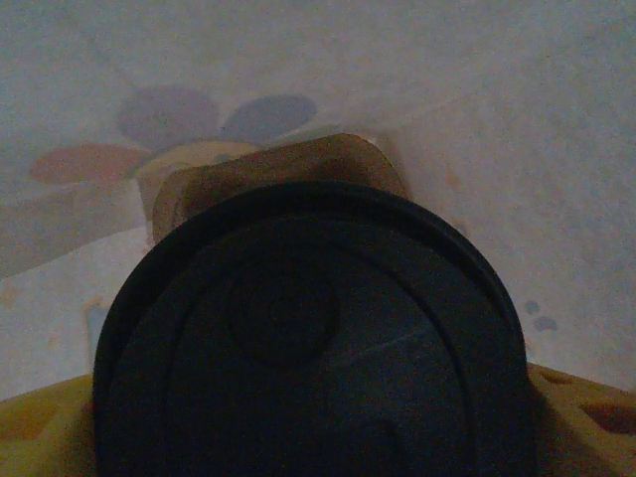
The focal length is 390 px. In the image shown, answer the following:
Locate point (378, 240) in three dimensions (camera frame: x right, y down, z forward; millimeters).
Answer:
(12, 0, 71)

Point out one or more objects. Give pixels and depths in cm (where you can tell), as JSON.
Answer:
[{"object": "brown cardboard holder", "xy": [269, 174]}, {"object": "takeout coffee", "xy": [309, 348], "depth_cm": 6.8}]

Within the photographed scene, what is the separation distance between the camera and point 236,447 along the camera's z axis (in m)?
0.065

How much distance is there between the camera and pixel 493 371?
68 millimetres

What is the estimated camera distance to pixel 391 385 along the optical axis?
2.65 inches

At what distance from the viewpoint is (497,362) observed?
69mm

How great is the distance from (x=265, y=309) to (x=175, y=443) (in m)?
0.026

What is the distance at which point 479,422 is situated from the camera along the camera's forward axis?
0.067 metres

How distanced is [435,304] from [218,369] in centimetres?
4.0

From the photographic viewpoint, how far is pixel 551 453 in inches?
2.61

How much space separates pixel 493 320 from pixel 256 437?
4.6 centimetres

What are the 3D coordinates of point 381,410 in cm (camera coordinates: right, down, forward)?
(1.2, 2.9, 6.6)

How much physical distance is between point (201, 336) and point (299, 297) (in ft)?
0.060

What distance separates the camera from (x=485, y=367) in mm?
69

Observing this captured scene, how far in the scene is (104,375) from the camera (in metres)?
0.074
